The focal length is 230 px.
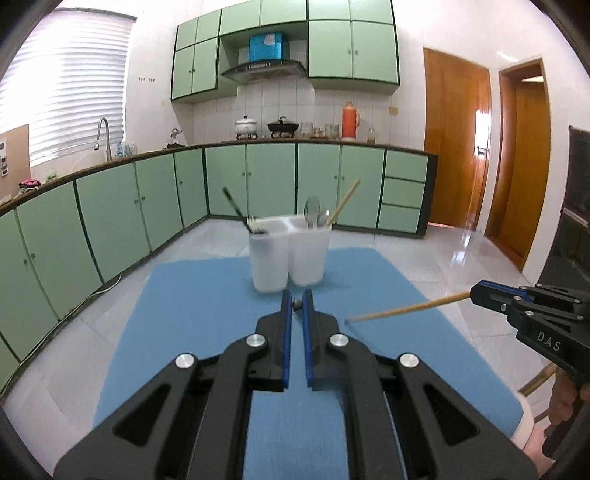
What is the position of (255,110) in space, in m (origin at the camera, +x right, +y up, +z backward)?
(-0.450, 1.454, -2.161)

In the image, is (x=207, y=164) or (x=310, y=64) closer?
(x=310, y=64)

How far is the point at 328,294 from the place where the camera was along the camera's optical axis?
41.3cm

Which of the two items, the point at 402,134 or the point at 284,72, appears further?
the point at 402,134

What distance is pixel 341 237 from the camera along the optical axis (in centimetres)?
183.7

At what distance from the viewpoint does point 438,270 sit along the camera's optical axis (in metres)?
1.37

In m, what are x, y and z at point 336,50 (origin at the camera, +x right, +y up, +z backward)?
(0.335, 1.609, -1.369)

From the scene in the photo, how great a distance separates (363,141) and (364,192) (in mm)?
676

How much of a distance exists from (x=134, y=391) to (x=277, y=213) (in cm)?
191.7

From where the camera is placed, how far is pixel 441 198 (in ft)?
6.93

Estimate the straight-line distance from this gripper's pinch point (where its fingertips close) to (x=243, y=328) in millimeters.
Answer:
239

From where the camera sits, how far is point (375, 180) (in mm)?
1712

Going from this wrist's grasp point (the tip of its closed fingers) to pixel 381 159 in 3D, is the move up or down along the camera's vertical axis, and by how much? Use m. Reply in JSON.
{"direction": "up", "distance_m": 0.696}

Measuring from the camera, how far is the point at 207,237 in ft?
6.00

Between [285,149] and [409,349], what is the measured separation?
70.06 inches

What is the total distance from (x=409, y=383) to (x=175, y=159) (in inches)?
78.42

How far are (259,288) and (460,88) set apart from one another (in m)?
2.75

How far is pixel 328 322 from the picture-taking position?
9.5 centimetres

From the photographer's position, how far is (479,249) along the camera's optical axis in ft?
5.51

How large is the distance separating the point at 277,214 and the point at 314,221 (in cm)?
165.3

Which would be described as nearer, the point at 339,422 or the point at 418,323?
the point at 339,422

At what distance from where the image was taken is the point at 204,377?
0.06 meters

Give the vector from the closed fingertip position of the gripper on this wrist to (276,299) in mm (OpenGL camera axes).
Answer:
(-37, -66, -269)

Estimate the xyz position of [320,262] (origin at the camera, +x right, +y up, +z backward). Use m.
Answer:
(0.045, -0.037, -0.431)

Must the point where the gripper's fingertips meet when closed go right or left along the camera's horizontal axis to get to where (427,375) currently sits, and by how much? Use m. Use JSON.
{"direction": "right", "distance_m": 0.044}

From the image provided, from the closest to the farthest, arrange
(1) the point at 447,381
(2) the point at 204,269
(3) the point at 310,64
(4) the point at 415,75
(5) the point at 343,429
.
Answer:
(5) the point at 343,429 < (1) the point at 447,381 < (2) the point at 204,269 < (3) the point at 310,64 < (4) the point at 415,75

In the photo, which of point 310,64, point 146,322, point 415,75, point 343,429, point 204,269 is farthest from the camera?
point 415,75
